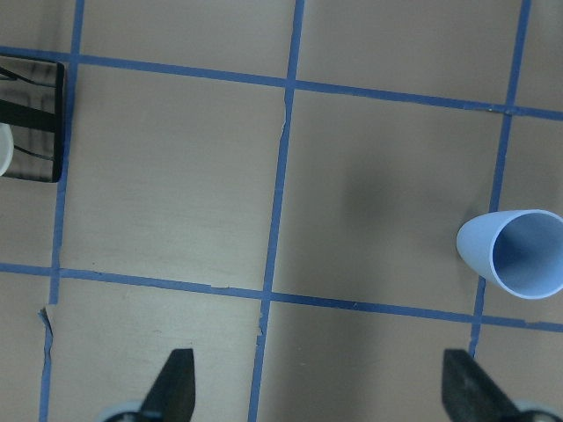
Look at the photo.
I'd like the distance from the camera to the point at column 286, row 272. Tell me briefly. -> The point at column 286, row 272 is at a depth of 46.3 centimeters.
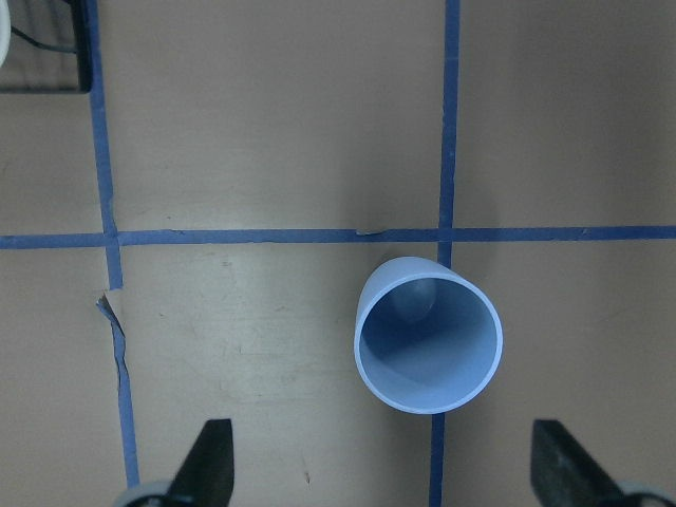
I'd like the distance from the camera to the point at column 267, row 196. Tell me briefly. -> The point at column 267, row 196 is at a depth of 35.0 centimeters.
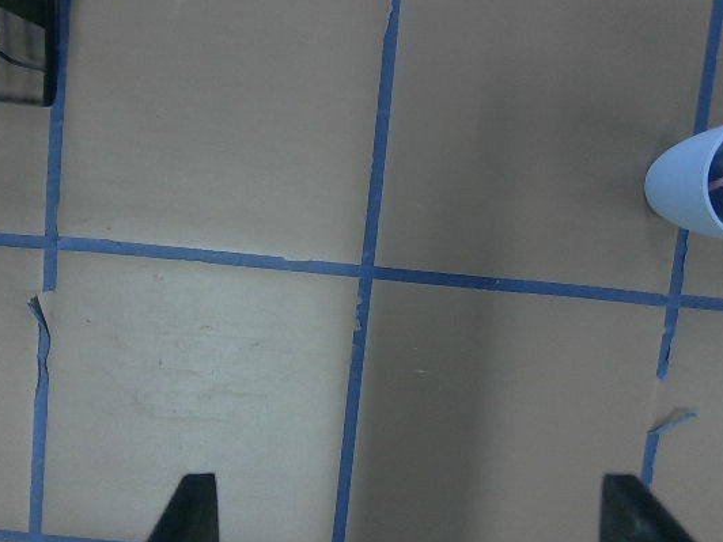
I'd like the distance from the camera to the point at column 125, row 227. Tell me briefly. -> The point at column 125, row 227 is at a depth of 47.9 centimeters.
